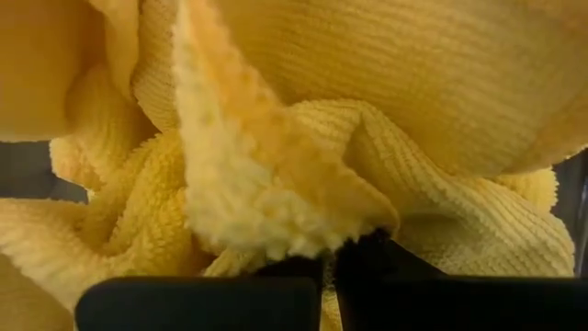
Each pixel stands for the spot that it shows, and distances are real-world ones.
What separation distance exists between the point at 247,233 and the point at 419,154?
49 mm

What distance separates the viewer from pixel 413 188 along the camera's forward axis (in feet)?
0.255

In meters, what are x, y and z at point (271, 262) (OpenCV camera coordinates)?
(-0.005, 0.020, 0.064)

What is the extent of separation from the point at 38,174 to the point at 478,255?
0.566 feet

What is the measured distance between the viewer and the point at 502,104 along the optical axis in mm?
72

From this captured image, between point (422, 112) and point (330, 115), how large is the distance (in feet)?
0.080

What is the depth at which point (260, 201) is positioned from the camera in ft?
0.232

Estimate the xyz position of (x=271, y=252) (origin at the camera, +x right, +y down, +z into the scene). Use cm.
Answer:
(-0.6, 2.0, 7.1)

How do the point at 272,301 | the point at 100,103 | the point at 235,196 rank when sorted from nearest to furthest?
the point at 272,301 → the point at 235,196 → the point at 100,103

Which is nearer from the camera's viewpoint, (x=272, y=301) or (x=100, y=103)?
(x=272, y=301)

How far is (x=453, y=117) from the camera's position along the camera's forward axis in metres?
0.075

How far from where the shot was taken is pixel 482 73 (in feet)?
0.229

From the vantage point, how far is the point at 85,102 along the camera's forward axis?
0.093 metres

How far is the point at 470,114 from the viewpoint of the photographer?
7.4 centimetres

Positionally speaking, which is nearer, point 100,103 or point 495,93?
point 495,93

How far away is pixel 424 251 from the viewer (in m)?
0.089

